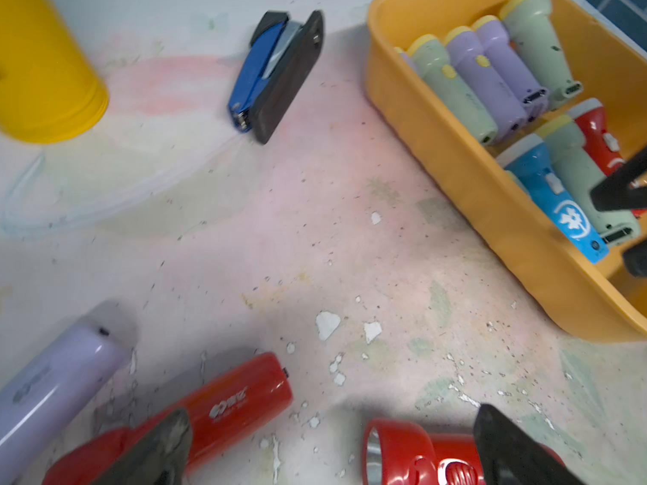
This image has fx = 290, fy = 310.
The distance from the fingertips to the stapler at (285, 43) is 31.6 cm.
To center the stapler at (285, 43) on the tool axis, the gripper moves 4.7 cm to the left and 12.8 cm up.
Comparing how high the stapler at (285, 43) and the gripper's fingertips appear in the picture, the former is higher.
